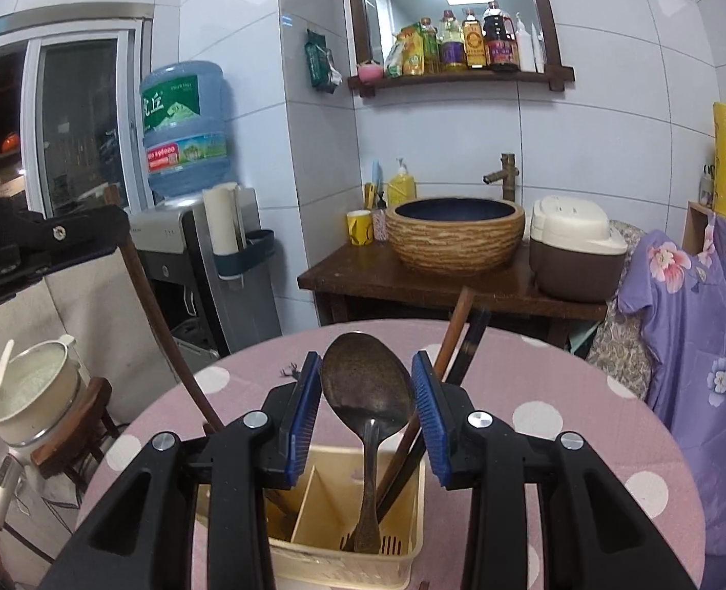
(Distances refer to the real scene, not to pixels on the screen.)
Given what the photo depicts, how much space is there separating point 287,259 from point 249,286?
0.143 metres

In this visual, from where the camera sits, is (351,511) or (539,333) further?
(539,333)

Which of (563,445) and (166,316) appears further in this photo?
(166,316)

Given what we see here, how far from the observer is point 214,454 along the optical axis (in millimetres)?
64

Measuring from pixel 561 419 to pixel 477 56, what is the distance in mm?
964

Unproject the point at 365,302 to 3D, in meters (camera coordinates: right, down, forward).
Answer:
(0.006, 0.021, 0.881)

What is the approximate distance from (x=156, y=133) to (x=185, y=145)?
0.100m

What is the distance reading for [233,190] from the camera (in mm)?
677

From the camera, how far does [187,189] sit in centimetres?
73.3

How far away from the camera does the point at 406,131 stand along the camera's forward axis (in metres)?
0.990

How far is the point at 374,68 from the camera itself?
0.840m

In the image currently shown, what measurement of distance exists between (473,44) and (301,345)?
3.175 feet

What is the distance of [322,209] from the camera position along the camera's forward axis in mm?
937

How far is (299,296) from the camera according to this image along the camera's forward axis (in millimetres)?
983

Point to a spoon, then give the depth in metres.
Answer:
(367,385), 0.113 metres

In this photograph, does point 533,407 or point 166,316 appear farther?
point 166,316

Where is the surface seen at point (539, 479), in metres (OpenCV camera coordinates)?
(0.046, 0.050, 0.063)

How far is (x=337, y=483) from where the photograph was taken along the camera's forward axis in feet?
0.629
